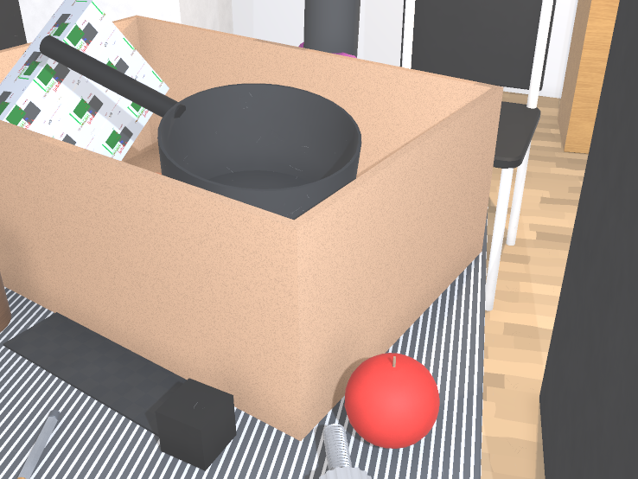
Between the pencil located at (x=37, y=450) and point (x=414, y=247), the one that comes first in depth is the pencil located at (x=37, y=450).
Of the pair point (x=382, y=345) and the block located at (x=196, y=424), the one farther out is point (x=382, y=345).
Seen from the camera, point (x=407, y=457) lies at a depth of 64 cm.
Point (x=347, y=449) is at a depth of 61 cm.
